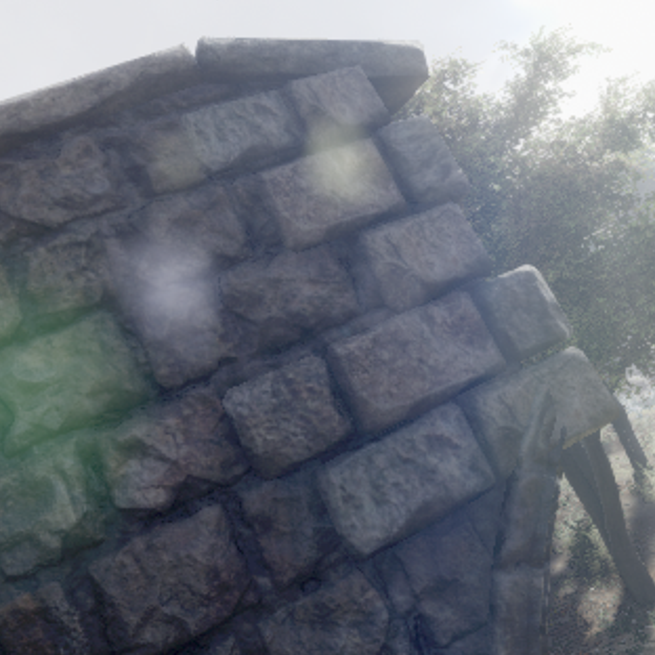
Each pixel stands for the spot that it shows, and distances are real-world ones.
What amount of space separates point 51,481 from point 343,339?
1.27 metres

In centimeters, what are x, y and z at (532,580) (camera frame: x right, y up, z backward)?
(76, -92, -283)

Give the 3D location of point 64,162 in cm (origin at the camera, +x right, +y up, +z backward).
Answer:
(-118, 74, -284)

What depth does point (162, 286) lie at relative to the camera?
280 cm

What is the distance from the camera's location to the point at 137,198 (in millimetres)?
2880

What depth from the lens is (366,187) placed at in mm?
3134

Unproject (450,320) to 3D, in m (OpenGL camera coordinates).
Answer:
(0.53, 0.06, -3.04)

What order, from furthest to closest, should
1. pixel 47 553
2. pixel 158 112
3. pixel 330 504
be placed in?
pixel 158 112, pixel 330 504, pixel 47 553

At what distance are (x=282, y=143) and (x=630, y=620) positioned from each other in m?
12.4

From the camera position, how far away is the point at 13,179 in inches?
109

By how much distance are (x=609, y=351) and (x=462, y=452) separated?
9.14 metres

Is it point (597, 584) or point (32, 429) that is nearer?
point (32, 429)

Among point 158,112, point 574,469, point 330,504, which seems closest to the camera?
point 330,504

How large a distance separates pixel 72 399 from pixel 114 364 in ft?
0.67

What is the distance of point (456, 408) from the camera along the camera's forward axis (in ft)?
9.63

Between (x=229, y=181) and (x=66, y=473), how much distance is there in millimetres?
1399

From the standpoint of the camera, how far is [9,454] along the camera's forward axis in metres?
2.49

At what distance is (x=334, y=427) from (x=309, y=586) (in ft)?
1.85

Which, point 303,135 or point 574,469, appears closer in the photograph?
point 303,135

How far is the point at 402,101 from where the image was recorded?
12.3 ft

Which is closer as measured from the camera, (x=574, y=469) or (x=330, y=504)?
(x=330, y=504)

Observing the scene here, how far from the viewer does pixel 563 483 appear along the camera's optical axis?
19.0 meters

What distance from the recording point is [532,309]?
3.15 m
